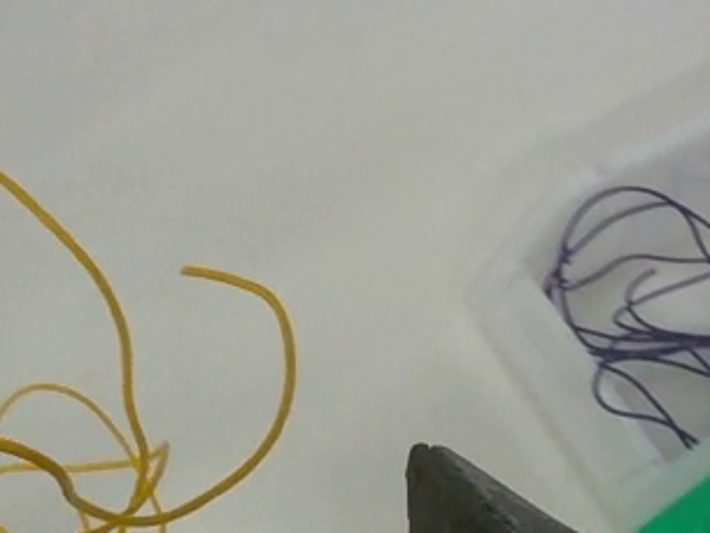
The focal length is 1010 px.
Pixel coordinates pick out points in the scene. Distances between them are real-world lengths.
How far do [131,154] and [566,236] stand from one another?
235mm

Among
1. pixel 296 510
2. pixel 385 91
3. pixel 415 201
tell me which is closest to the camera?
pixel 296 510

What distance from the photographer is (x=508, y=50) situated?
1.781ft

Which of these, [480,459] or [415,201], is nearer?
[480,459]

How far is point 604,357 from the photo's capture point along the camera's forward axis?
0.439 metres

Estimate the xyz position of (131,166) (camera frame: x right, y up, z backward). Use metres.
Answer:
(-0.118, 0.052, -0.522)

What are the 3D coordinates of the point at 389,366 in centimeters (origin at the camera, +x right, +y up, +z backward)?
(1.4, -4.5, -45.3)

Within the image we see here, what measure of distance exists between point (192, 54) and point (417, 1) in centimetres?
12.5

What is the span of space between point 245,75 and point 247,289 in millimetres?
133

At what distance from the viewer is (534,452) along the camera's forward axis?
42.8 cm

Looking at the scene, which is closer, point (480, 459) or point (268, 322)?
point (480, 459)

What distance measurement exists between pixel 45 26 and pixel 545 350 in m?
0.353

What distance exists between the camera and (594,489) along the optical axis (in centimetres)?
41.5

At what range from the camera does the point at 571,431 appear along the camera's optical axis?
40.0 cm

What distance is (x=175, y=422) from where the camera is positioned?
0.444m

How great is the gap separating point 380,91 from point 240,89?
7.4 centimetres

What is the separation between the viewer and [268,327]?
0.467 metres

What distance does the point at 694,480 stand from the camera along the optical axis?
362 mm

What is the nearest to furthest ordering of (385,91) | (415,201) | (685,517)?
(685,517)
(415,201)
(385,91)

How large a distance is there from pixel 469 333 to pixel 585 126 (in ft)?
0.413

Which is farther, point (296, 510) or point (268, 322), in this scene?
point (268, 322)

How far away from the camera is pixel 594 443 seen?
15.36 inches

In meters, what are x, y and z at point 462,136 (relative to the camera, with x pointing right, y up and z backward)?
(0.050, 0.063, -0.517)
